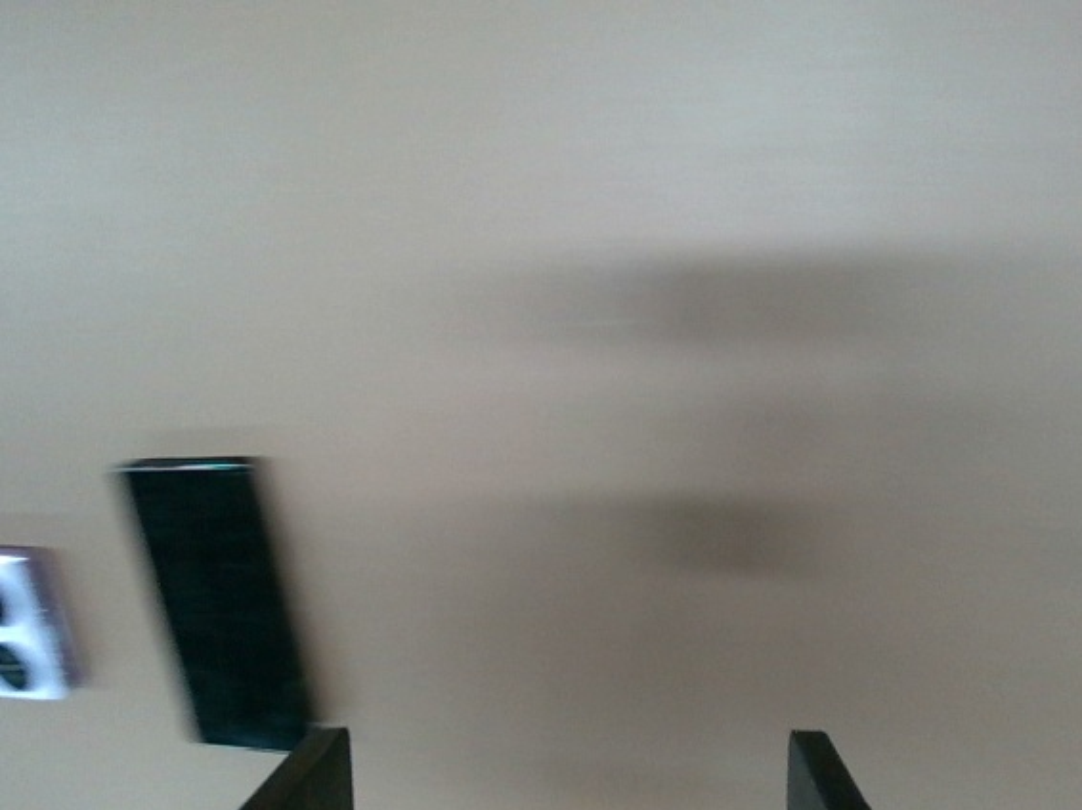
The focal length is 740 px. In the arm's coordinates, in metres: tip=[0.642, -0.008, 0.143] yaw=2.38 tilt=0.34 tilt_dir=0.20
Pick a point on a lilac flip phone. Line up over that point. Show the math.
Lilac flip phone: pixel (33, 623)
Going straight down, the gripper lands at: (665, 486)
Error right in the image ≈ -0.333 m
Error up in the image ≈ -0.094 m
Image right, in the arm's axes = (cos(yaw), sin(yaw)) = (cos(2.38), sin(2.38)) = (-0.724, 0.690)
Image up, in the arm's axes = (-sin(yaw), cos(yaw)) = (-0.690, -0.724)
Move = error right × image right + error up × image up = -0.333 × (-0.724, 0.690) + (-0.094) × (-0.690, -0.724) = (0.306, -0.162) m
New position = tip + move = (0.642, -0.008) + (0.306, -0.162) = (0.948, -0.170) m
Length of the move = √(0.306² + (-0.162)²) = 0.346 m
Lined up already (within 0.02 m)? 0.346 ≥ 0.02, so no
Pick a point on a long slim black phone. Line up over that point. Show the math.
Long slim black phone: pixel (216, 602)
Going straight down, the gripper lands at: (665, 486)
Error right in the image ≈ -0.218 m
Error up in the image ≈ -0.071 m
Image right, in the arm's axes = (cos(yaw), sin(yaw)) = (cos(2.38), sin(2.38)) = (-0.724, 0.690)
Image up, in the arm's axes = (-sin(yaw), cos(yaw)) = (-0.690, -0.724)
Move = error right × image right + error up × image up = -0.218 × (-0.724, 0.690) + (-0.071) × (-0.690, -0.724) = (0.207, -0.099) m
New position = tip + move = (0.642, -0.008) + (0.207, -0.099) = (0.849, -0.107) m
Length of the move = √(0.207² + (-0.099)²) = 0.229 m
Lined up already (within 0.02 m)? 0.229 ≥ 0.02, so no
